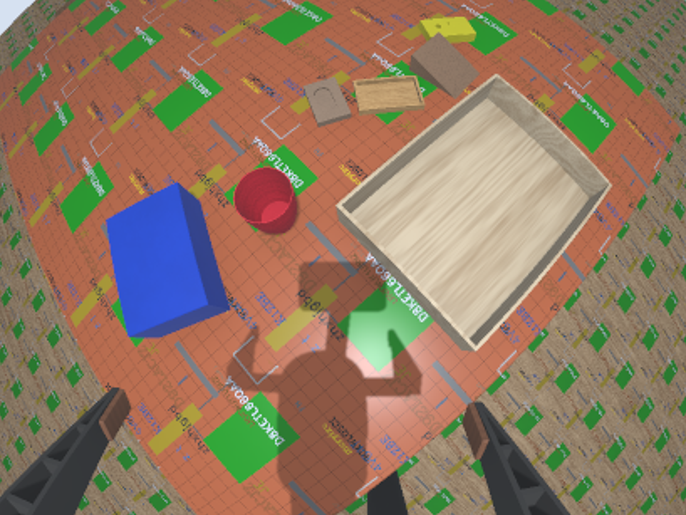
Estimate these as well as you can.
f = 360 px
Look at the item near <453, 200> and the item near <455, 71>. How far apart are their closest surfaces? around 2.3 cm
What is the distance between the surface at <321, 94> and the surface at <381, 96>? around 7.8 cm
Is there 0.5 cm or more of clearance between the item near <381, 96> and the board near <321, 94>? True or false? true
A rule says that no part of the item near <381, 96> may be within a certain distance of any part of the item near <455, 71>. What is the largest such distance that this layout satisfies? around 1.1 cm
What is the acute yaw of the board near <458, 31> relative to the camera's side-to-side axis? around 15°
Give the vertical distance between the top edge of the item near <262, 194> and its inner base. around 6.8 cm
